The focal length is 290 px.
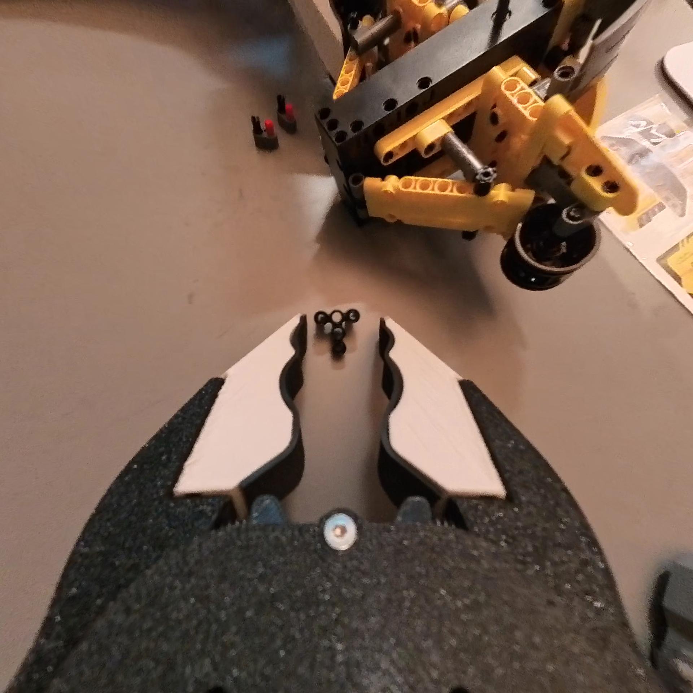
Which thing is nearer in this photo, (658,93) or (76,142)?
(76,142)

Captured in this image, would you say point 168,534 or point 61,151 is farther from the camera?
point 61,151

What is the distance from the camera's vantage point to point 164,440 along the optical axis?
0.073 metres

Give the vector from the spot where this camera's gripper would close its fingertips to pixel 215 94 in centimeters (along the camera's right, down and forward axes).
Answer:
(-9.0, -15.8, 4.6)

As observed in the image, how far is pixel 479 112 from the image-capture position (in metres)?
0.128

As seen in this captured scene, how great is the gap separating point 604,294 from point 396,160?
15.3cm

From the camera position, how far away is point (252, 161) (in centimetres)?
18.7

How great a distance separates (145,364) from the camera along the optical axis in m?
0.149

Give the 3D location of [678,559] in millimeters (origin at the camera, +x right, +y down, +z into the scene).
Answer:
(157, 101, 138)

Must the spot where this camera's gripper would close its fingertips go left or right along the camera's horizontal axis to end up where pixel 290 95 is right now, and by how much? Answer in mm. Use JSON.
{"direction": "left", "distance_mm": 39}

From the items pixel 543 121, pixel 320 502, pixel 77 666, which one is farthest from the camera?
pixel 320 502

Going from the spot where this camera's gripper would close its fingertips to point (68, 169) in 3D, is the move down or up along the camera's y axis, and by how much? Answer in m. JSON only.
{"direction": "up", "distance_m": 0.092}

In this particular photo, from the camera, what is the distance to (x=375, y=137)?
5.09 inches

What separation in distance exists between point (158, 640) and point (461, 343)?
6.31 inches

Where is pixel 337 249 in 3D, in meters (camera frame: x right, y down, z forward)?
(-0.006, -0.058, 0.175)

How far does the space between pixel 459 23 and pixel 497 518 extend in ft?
0.598

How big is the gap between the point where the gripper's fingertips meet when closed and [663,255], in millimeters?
217

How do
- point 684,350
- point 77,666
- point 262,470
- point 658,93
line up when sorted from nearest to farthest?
1. point 77,666
2. point 262,470
3. point 684,350
4. point 658,93

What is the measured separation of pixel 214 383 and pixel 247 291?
0.281ft

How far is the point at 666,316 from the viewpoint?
17.9cm

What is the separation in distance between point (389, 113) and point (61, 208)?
189 millimetres

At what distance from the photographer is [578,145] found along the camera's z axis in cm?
9.9

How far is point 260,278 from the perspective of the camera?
6.54 inches

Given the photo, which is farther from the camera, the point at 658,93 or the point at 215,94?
the point at 658,93

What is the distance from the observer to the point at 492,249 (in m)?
0.183

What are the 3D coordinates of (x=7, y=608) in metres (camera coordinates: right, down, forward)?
(-0.139, 0.107, 0.119)

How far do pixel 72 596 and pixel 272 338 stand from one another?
82 millimetres
